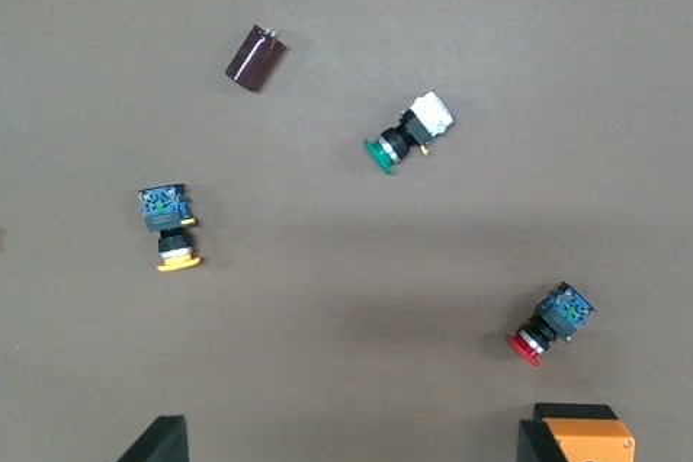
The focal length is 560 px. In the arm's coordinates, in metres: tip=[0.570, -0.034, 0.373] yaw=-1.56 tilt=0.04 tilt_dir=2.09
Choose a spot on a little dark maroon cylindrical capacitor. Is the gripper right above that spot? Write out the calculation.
Little dark maroon cylindrical capacitor: at (250, 69)
Going straight down, the gripper lands at: (394, 235)
Error right in the picture: about -0.123 m
Error up in the picture: about 0.154 m
Picture right, in the arm's axes = (cos(yaw), sin(yaw)) = (cos(-1.56), sin(-1.56)) = (0.011, -1.000)
Picture up, in the arm's axes = (-sin(yaw), cos(yaw)) = (1.000, 0.011)
Move = error right * picture right + error up * picture up = -0.123 * (0.011, -1.000) + 0.154 * (1.000, 0.011) = (0.153, 0.125) m
Target = tip + move = (0.570, -0.034) + (0.153, 0.125) = (0.723, 0.091) m
Length of the move = sqrt(0.153^2 + 0.125^2) = 0.198 m
Lined up (within 0.02 m)? 0.198 >= 0.02, so no
